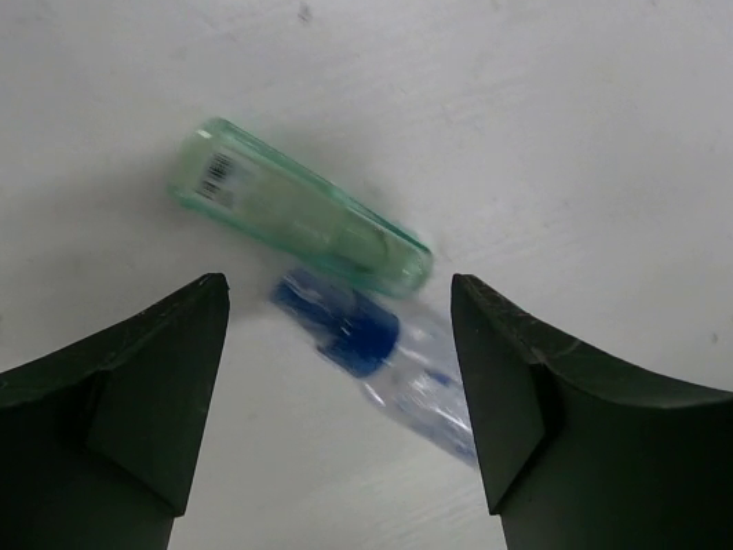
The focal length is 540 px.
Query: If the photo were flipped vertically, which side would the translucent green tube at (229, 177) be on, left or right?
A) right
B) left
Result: B
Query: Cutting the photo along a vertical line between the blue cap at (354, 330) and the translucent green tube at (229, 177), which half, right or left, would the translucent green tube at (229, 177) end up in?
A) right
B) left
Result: B
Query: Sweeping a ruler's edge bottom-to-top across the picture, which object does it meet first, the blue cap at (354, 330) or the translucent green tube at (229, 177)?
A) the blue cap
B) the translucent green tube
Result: A
